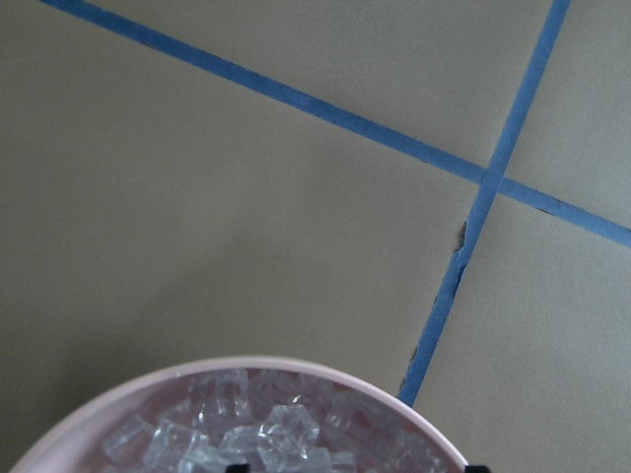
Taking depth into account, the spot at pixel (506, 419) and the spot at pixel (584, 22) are 9.5 inches apart.
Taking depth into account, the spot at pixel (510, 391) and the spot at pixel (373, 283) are 4.0 inches apart.
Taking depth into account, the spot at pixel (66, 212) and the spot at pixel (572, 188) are 11.5 inches apart.
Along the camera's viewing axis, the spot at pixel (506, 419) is 10.4 inches out.
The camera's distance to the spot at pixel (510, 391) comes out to 10.4 inches.
